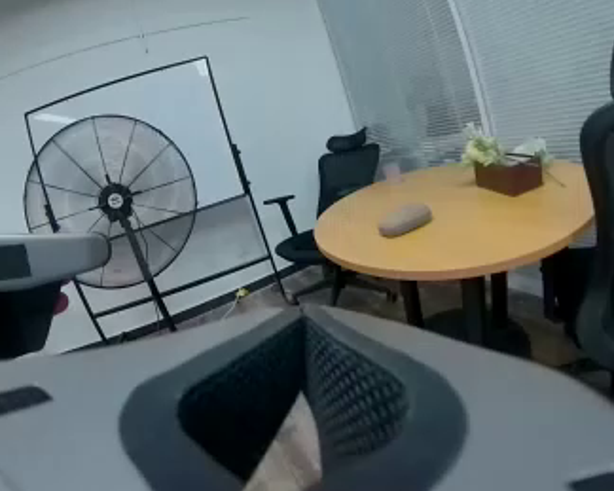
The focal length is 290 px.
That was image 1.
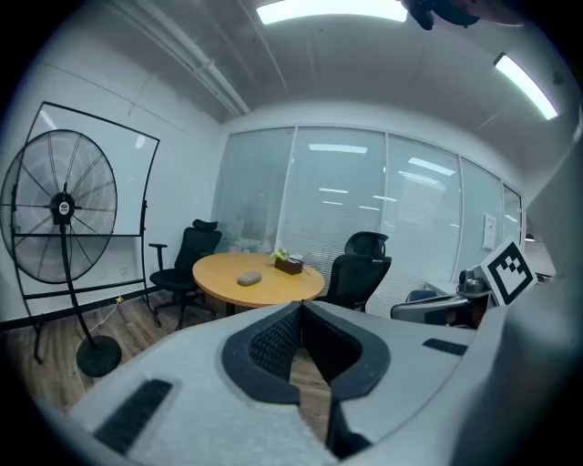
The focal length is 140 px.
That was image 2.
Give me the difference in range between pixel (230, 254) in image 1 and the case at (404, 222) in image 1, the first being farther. approx. 4.4 feet
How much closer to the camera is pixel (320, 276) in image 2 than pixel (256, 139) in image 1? 2.9 feet
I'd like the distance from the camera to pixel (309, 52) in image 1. approx. 6.2 feet
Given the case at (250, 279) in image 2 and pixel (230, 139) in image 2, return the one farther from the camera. pixel (230, 139) in image 2
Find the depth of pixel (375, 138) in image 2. approx. 4.1 feet
